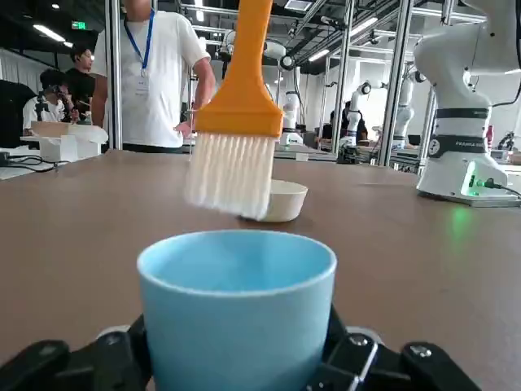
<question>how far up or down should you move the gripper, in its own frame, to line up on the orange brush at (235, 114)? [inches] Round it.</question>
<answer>up 4 inches</answer>
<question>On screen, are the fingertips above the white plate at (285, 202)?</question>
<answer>no</answer>
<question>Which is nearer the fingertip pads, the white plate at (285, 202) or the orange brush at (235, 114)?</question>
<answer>the orange brush</answer>
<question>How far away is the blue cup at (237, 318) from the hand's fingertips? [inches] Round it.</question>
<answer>3 inches</answer>
